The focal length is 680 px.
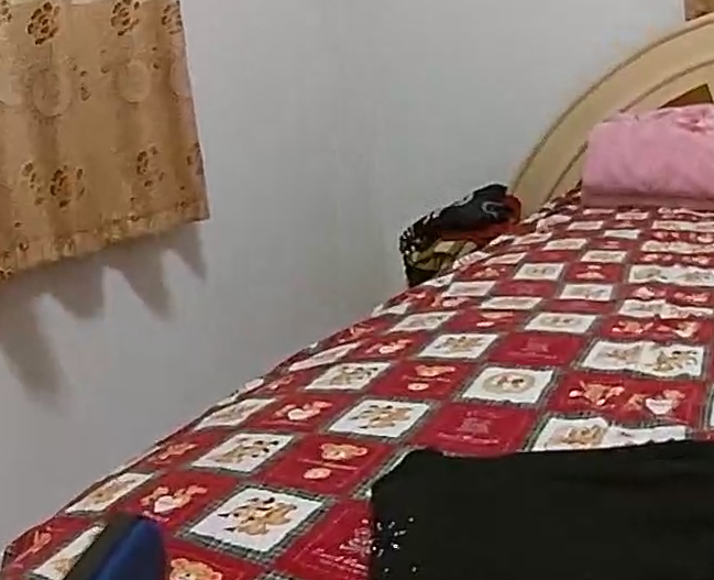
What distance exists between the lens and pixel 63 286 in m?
1.227

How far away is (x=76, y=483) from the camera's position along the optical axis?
123.5cm

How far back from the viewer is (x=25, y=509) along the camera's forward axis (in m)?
1.135

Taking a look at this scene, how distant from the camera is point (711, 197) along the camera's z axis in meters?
1.299

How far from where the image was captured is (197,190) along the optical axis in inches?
56.24

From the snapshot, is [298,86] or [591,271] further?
[298,86]

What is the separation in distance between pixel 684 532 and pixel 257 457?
34.9 centimetres

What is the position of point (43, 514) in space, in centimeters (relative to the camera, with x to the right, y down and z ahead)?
(-62.4, 42.3, 116.5)

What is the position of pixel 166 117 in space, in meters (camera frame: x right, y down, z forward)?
(-0.403, -0.360, 1.344)

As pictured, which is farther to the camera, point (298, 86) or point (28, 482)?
point (298, 86)

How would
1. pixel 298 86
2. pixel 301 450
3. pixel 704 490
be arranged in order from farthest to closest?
pixel 298 86 > pixel 301 450 > pixel 704 490

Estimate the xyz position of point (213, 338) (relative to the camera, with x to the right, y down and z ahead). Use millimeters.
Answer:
(-338, 111, 1564)

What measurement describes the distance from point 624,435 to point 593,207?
107.5 centimetres

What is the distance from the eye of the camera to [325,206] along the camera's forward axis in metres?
1.922

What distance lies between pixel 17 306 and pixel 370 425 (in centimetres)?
86.1

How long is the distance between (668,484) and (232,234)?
136.7cm

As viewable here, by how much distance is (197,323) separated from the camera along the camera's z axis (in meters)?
1.520

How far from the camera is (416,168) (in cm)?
218.4

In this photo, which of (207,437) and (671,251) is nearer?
(207,437)

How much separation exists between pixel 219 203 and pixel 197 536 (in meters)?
1.219

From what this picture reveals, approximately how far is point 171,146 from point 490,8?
117.6 cm

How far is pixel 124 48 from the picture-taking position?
122.9cm

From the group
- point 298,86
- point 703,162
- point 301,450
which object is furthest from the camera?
point 298,86
